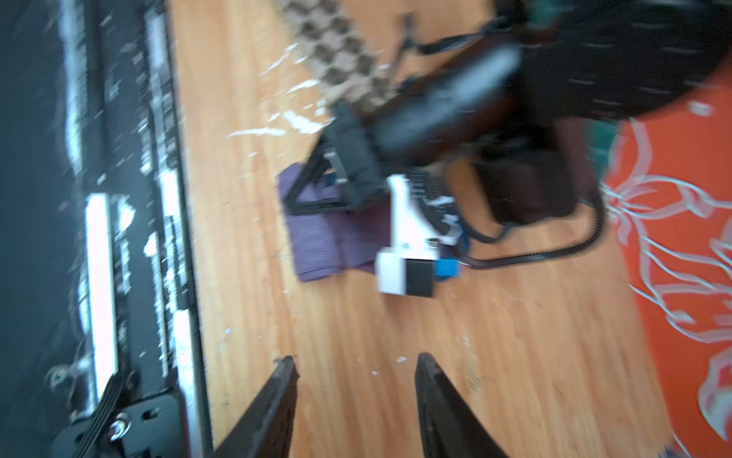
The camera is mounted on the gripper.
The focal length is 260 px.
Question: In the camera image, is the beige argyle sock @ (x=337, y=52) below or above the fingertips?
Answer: above

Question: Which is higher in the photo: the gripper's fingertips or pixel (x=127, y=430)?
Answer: the gripper's fingertips

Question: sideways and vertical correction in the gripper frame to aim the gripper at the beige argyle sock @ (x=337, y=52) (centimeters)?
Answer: left 2.0 centimeters, then up 11.8 centimeters

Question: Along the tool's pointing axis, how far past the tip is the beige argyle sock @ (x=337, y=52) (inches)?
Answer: approx. 11.1 inches

